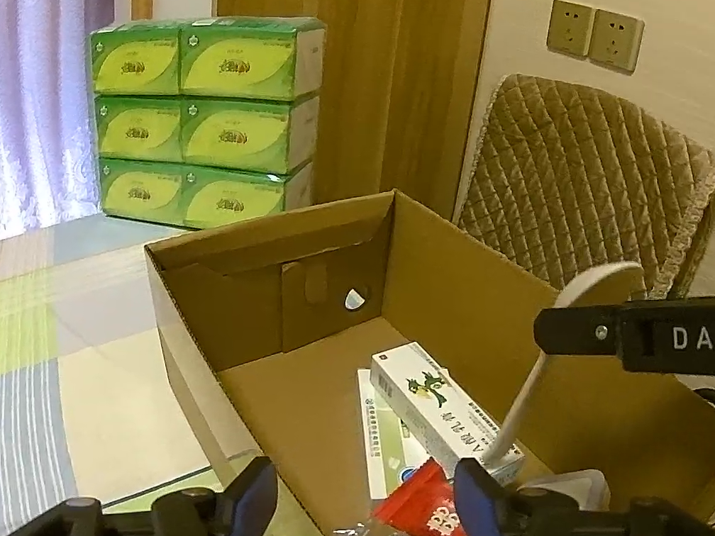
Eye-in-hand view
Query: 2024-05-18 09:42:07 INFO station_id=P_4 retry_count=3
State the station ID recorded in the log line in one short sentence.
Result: The station ID is P_4.
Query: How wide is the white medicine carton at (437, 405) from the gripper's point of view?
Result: ~1.7 in
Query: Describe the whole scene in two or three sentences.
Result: An open cardboard box sits on a table covered with a cloth, holding a few small packages and a pale item with a long handle. Green packs are stacked behind it, near a light curtain and a wooden panel. A chair with a brown cover stands to the right, and dark gripper parts show at the edges of the view.
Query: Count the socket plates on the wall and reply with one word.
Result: Two
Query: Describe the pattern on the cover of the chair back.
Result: The chair cover has a quilted diamond pattern.
